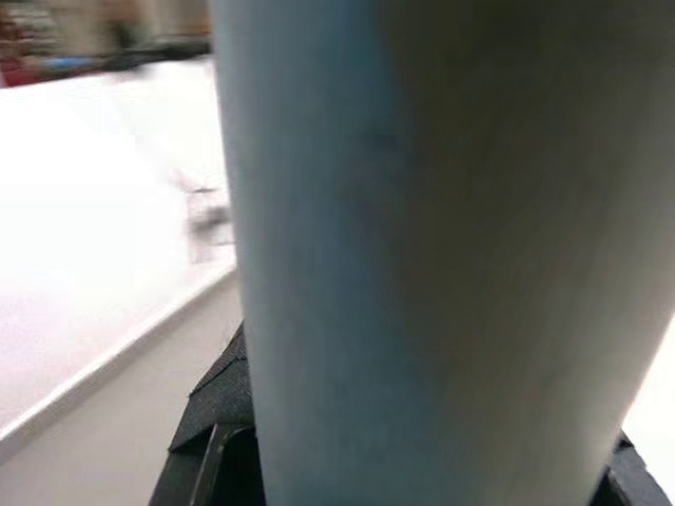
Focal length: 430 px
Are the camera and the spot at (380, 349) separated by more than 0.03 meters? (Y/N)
Y
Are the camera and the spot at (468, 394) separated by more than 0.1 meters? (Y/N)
N
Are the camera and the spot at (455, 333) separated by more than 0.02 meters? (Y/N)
Y
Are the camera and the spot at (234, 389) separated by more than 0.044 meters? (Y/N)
Y
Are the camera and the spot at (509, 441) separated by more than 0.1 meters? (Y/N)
N
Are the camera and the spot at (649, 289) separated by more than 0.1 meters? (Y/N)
N
